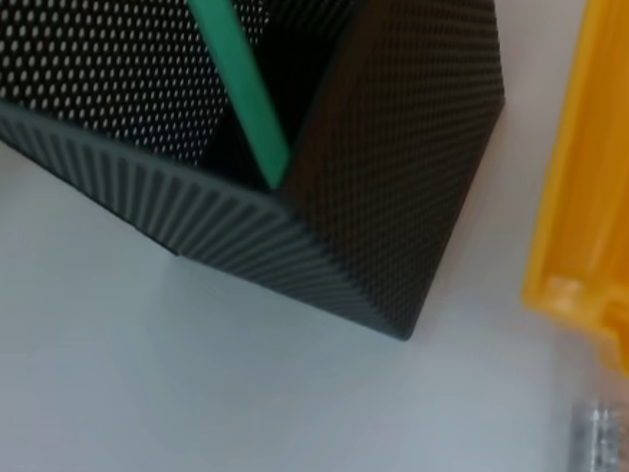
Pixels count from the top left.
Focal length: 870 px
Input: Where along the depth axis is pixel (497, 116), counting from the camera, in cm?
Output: 22.2 centimeters.
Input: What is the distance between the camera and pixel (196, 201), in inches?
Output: 5.6 inches.
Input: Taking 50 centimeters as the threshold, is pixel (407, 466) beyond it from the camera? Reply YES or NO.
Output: NO.
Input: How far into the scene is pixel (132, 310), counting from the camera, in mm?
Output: 237 millimeters.
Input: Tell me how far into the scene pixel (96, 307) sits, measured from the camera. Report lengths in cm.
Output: 24.0 centimeters.
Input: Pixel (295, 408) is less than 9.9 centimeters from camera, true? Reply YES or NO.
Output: NO.
